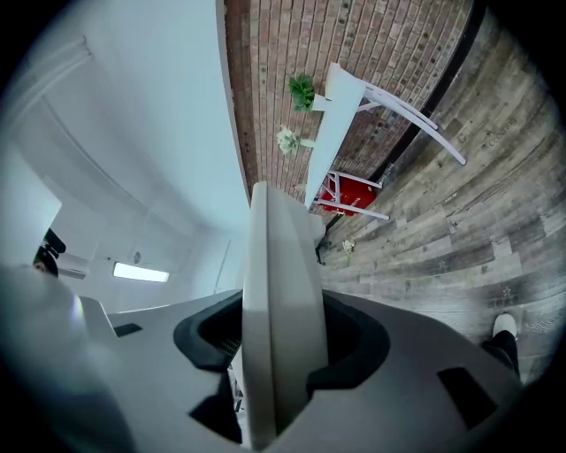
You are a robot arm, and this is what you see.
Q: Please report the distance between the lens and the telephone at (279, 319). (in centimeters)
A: ~6.3 cm
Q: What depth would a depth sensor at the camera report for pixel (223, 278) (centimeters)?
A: ~292.7 cm
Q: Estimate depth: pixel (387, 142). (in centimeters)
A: ~81.8 cm
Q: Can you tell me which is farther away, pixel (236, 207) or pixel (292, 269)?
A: Pixel (236, 207)
